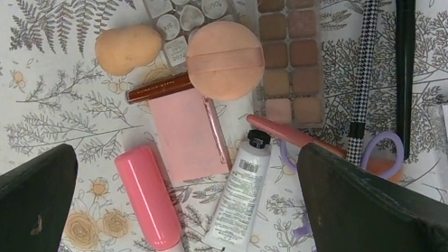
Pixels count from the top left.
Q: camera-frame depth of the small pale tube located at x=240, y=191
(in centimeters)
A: Close to 30.7 cm.
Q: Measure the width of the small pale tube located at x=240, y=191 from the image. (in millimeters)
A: Around 30 mm across.
